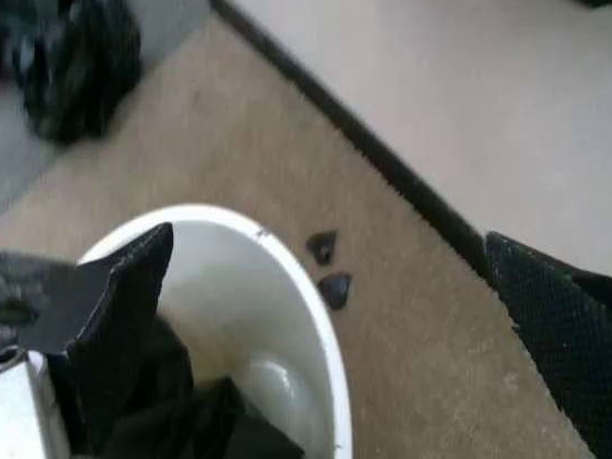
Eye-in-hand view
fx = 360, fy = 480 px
Along the viewing direction, how far away is the spot at pixel 321,16 in meters? Reply in plain English. About 0.509 metres from the camera.
Next, the distance between the spot at pixel 385,379 and the spot at pixel 302,105. (Unit: meters) Reply in plain English. Roughly 0.384 metres in a straight line.
Report the depth value at the carpet seen at 327,267. (Unit: meters) Reply in plain English. Roughly 0.553 metres from the viewpoint.
How much depth separates the spot at pixel 377,309 from the spot at pixel 178,165 in meters? Reply in plain English. About 0.127 metres further away.
depth of the spot at pixel 447,297
(Unit: meters) Reply in plain English. I'd estimate 0.518 metres.
The spot at pixel 302,105 nearer to the lens than the spot at pixel 381,108? No
How far from the camera would you say the spot at pixel 385,379 is in meters? Reply in plain English. Estimated at 0.489 metres.
